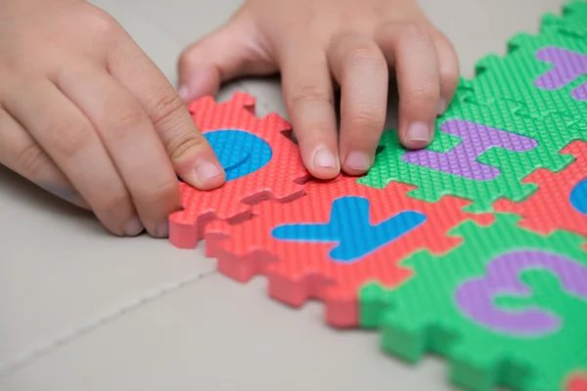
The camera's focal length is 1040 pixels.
**Question:** Pick the larger object: the purple letter at column 470, row 150 or the red puzzle piece at column 315, row 259.
**Answer:** the red puzzle piece

**Question:** Which is more close to camera, the purple letter at column 470, row 150 or the red puzzle piece at column 315, row 259?
**Answer:** the red puzzle piece

